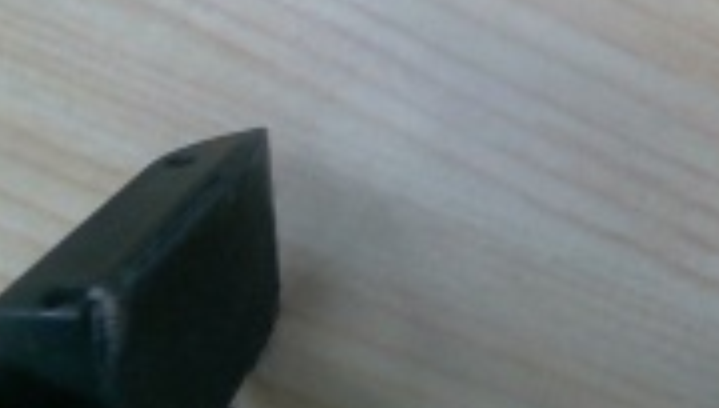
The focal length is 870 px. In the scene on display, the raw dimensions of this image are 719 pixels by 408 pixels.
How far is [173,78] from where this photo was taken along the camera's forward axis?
0.122 metres

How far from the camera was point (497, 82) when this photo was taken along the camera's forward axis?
11.3cm

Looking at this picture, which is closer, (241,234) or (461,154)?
(241,234)

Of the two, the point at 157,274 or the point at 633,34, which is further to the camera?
the point at 633,34

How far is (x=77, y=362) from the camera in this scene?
66 millimetres

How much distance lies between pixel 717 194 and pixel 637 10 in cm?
2.9

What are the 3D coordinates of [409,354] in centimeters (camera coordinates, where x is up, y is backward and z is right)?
(-1.7, -10.2, 0.6)

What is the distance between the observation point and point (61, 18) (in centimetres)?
12.8

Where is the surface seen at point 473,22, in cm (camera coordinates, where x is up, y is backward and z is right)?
(2.5, -11.7, 1.6)

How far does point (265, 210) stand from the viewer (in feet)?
0.295

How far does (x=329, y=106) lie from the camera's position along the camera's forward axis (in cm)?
11.6

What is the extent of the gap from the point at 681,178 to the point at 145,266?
0.216 ft

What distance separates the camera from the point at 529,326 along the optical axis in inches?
3.97

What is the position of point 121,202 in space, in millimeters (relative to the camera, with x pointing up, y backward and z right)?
(0, -79, -20)

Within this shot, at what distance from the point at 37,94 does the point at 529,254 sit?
2.71 inches

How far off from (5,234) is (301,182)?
37 millimetres

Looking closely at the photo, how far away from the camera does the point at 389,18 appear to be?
12.0 cm

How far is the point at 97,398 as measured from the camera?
0.218 ft

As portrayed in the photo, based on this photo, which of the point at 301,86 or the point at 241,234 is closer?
the point at 241,234

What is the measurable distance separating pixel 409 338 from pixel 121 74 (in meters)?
0.054

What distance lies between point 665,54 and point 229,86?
2.30 inches
